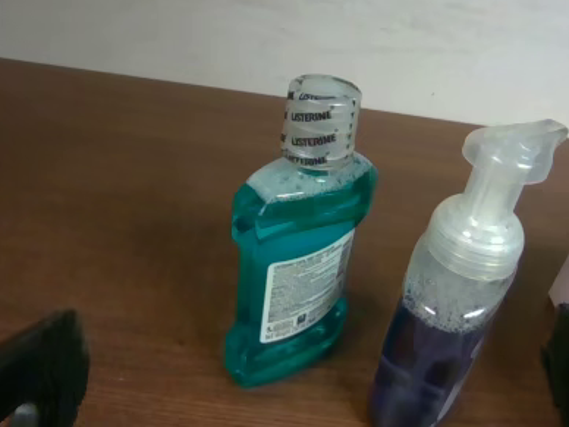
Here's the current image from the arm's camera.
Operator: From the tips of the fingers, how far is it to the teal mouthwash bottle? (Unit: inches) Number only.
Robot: 4
